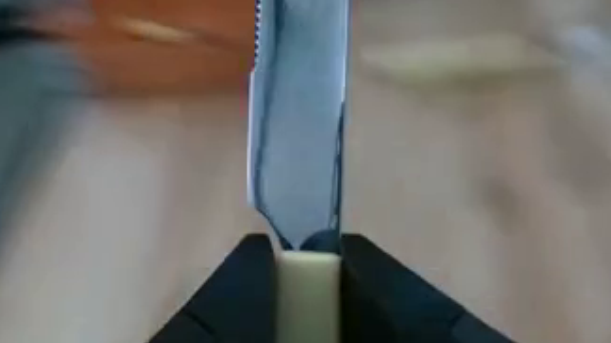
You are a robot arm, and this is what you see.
Input: What's the z-distance of the point at (49, 283) from the camera?
Output: 37.8 cm
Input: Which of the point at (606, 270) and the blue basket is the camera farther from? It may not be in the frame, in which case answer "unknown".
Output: unknown
Input: Find the blade. Give the pixel, then the depth in cm. It may not be in the frame, in which case answer "unknown".
Output: (306, 98), 10.6 cm
